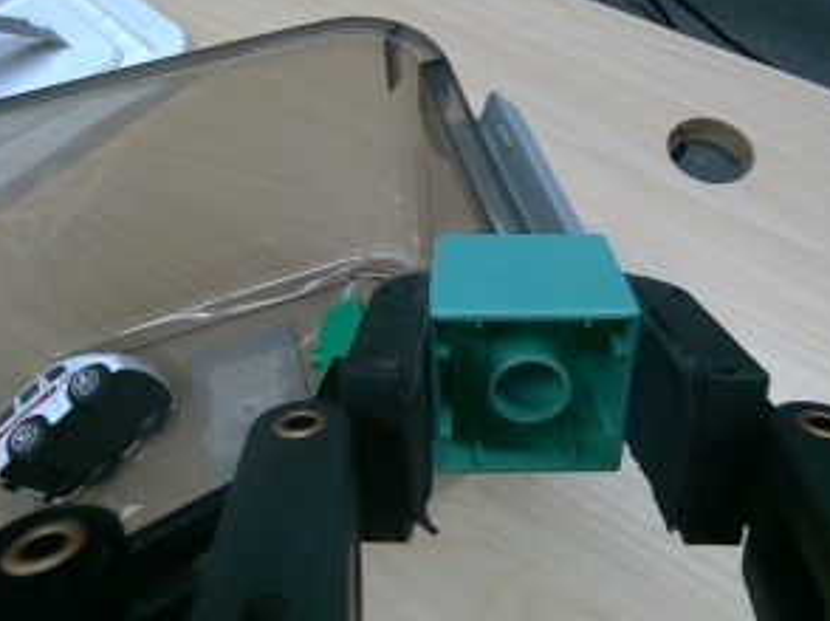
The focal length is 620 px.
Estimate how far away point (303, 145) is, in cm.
25.7
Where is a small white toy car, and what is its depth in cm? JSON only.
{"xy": [74, 416], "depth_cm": 24.1}
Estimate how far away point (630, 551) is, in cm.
25.3
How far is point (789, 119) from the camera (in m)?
0.365
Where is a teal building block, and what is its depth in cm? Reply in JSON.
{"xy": [529, 354], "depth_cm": 8.6}
